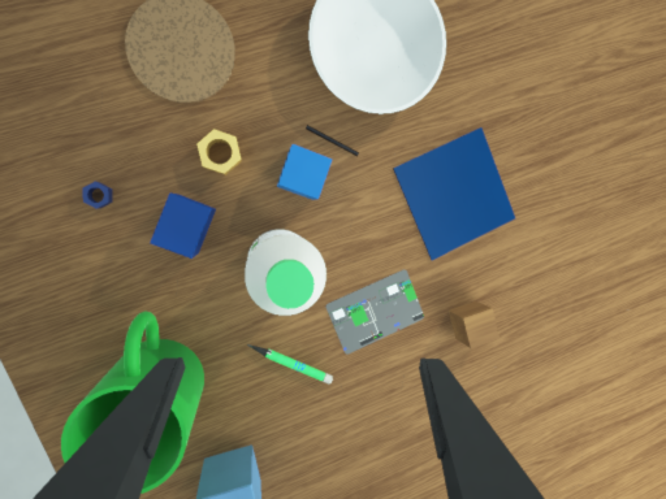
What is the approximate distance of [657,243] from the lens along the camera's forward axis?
454mm

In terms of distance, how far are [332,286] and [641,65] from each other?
39.2 cm

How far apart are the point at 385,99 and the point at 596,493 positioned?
49.1cm

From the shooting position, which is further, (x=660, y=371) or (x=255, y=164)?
(x=660, y=371)

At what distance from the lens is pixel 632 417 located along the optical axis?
0.470 meters

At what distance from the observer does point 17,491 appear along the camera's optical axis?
125.5cm

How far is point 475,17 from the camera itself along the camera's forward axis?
0.393 meters

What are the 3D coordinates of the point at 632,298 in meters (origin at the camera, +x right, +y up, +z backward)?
(0.327, -0.053, -0.455)

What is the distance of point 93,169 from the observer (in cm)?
34.6

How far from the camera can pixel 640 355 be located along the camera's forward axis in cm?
46.4

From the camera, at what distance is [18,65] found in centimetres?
32.9

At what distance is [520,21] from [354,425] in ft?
1.394

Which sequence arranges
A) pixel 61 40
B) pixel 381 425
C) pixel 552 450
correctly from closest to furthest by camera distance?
pixel 61 40, pixel 381 425, pixel 552 450

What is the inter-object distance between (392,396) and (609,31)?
16.81 inches

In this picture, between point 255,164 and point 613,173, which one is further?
point 613,173

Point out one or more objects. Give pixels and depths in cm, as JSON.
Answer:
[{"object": "mug", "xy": [126, 381], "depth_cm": 27.8}, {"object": "pen", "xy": [293, 364], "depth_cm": 38.5}, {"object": "nut", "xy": [213, 139], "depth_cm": 34.6}, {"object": "bottle", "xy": [285, 274], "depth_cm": 25.8}, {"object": "block", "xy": [182, 225], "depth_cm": 32.3}, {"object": "card", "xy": [375, 311], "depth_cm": 40.2}]

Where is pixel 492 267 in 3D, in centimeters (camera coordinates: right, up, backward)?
(16.1, -1.8, -42.1)

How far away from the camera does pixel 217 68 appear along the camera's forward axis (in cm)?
35.2
